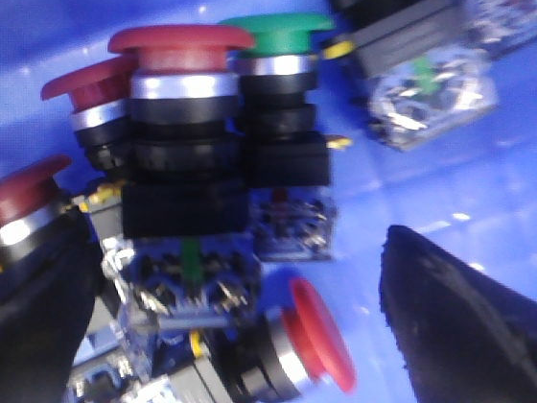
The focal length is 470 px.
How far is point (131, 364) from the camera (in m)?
0.15
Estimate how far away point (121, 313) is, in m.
0.15
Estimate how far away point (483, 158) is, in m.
0.18
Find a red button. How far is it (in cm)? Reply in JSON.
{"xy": [15, 196], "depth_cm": 14.1}
